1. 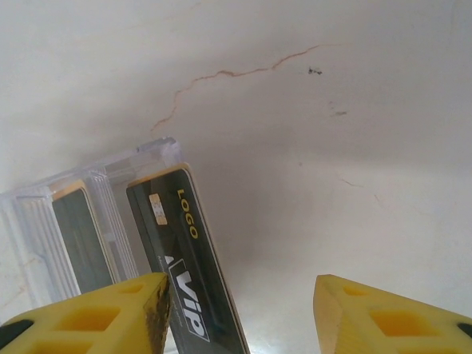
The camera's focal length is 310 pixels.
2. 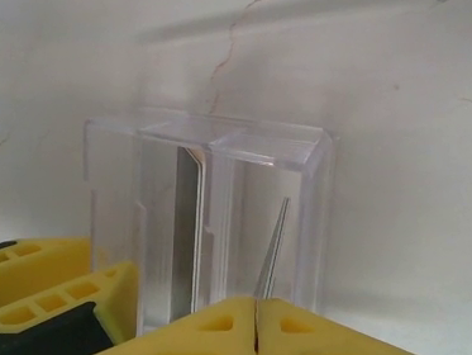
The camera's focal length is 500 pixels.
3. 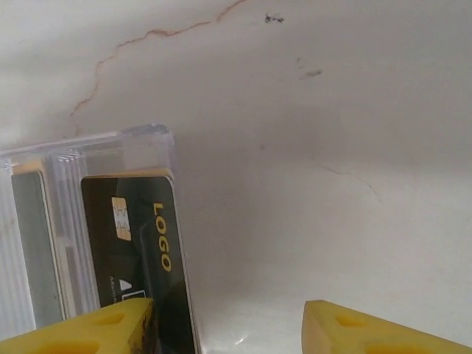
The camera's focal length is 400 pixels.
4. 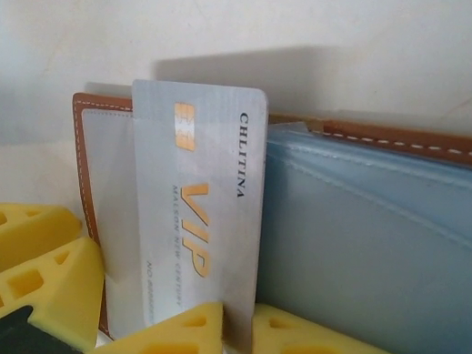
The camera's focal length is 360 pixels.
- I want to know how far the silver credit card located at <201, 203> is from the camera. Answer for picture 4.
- Roughly 8.6 cm
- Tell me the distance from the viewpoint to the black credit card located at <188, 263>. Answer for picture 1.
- Roughly 11.1 cm
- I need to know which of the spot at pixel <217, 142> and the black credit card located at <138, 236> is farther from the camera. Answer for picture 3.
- The spot at pixel <217, 142>
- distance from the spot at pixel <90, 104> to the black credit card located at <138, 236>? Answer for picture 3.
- Roughly 7.2 cm
